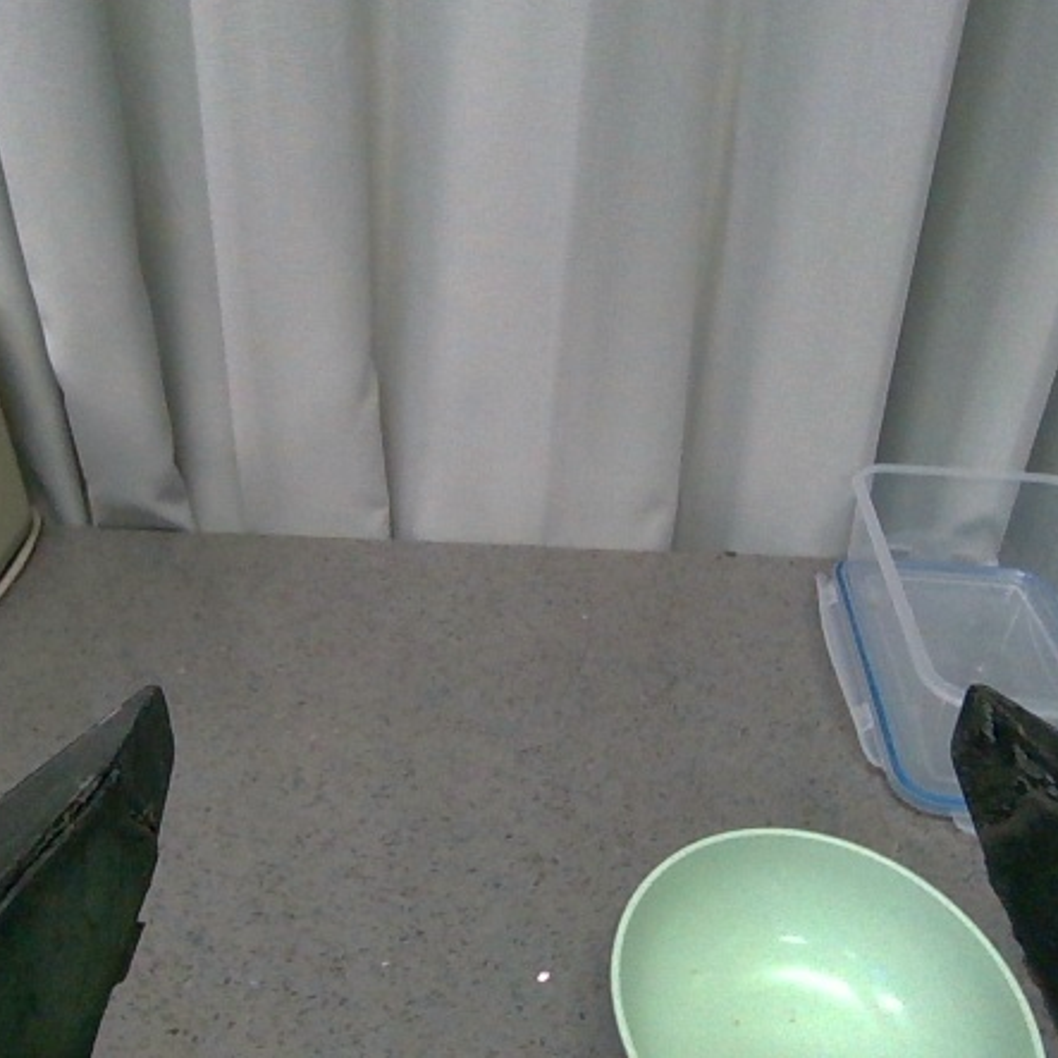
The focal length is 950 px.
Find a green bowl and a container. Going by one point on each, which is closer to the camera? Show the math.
Green bowl: pixel (782, 944), depth: about 36.9 cm
Container: pixel (977, 579), depth: about 59.8 cm
Depths: 36.9 < 59.8
Answer: green bowl
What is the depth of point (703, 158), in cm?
51.7
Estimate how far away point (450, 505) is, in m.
0.636
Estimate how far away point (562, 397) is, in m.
0.579
